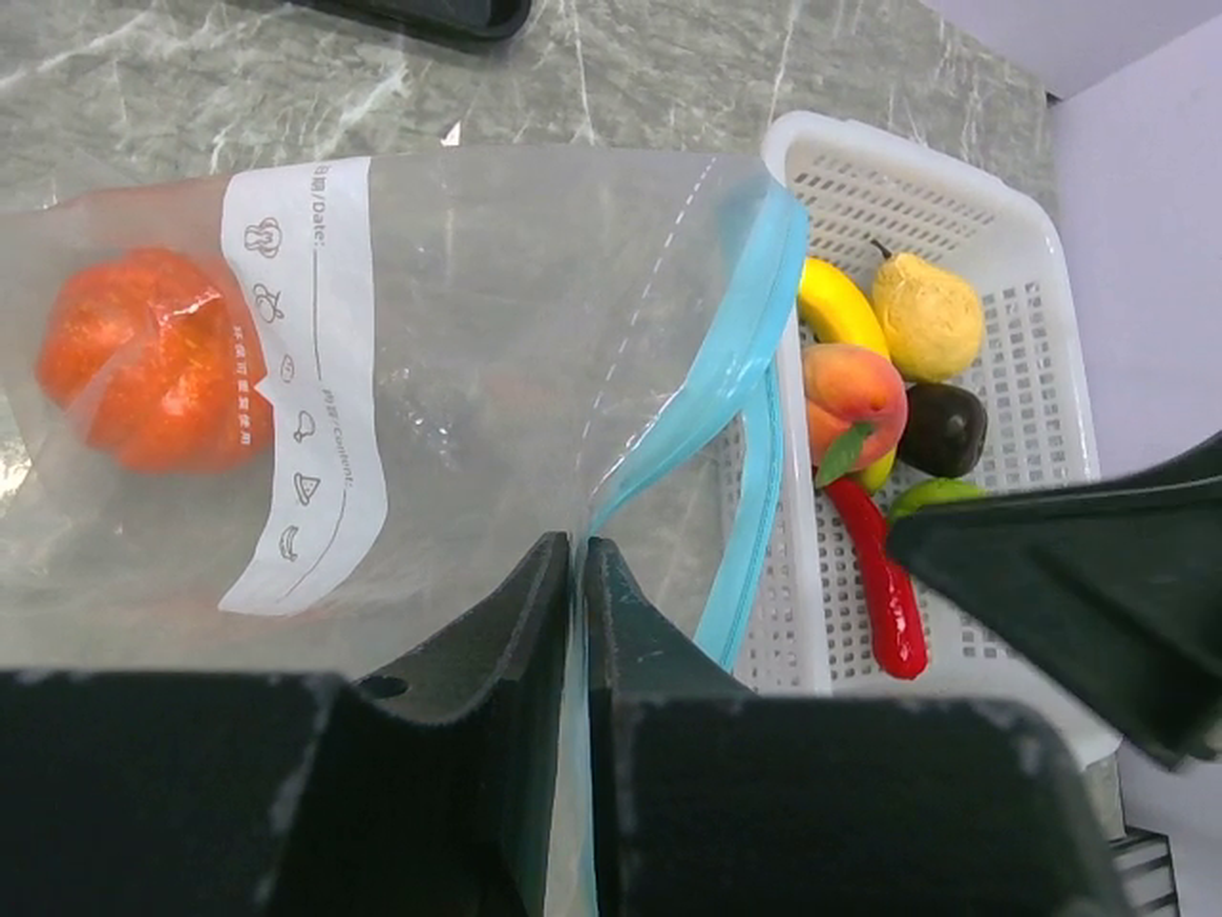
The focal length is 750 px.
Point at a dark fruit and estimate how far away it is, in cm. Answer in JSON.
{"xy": [948, 421], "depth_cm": 46.7}
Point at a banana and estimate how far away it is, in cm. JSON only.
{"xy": [833, 306], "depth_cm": 46.6}
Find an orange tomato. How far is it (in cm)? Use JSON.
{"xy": [149, 362], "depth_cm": 25.9}
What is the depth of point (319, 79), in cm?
35.7
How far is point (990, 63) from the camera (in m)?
0.69
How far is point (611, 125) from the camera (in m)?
0.45
